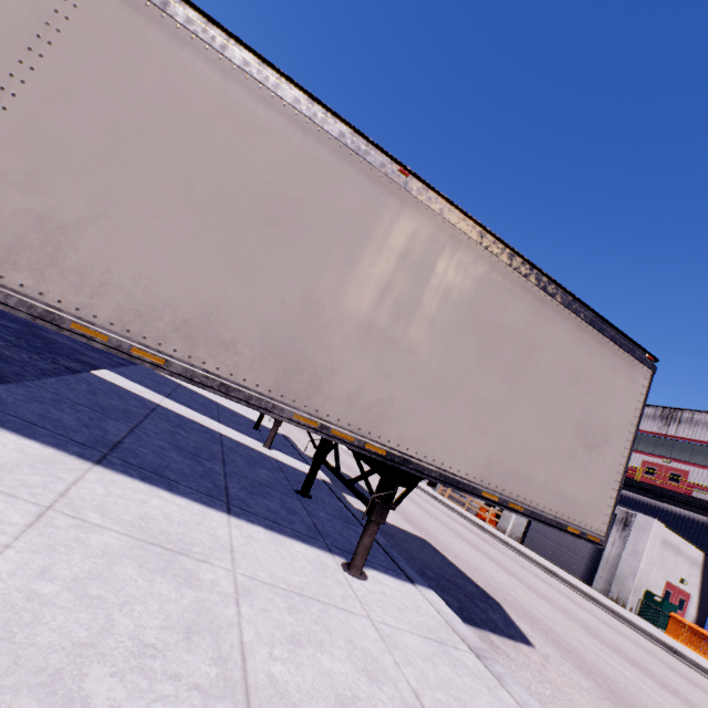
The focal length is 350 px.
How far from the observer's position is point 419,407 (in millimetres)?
3758

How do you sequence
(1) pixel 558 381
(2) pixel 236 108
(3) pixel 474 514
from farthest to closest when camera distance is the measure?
(3) pixel 474 514, (1) pixel 558 381, (2) pixel 236 108

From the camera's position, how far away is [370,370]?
3541mm

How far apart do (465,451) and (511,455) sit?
69 cm

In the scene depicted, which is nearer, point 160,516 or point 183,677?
point 183,677

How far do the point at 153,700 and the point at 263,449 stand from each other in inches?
260

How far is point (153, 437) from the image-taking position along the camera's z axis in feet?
15.0

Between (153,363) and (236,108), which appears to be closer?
(153,363)

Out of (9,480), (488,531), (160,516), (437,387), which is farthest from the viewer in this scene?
(488,531)

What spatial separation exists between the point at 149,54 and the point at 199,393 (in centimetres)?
1001

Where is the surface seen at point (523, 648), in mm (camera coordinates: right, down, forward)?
(2460, 4271, 5129)

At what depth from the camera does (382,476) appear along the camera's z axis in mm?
3750

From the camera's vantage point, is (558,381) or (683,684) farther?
(683,684)

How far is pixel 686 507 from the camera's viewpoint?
24438mm

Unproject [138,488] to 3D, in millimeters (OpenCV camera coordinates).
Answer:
(-1835, 1146, 3020)

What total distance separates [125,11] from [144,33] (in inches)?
7.2

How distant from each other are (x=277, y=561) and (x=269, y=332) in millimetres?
1995

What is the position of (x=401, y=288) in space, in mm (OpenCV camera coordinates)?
(488, -683, 3674)

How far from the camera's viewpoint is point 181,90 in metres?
2.91

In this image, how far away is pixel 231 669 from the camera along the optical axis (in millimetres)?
1727

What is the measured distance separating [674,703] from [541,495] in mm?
6418

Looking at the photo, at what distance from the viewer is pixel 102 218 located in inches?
106

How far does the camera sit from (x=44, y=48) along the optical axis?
101 inches
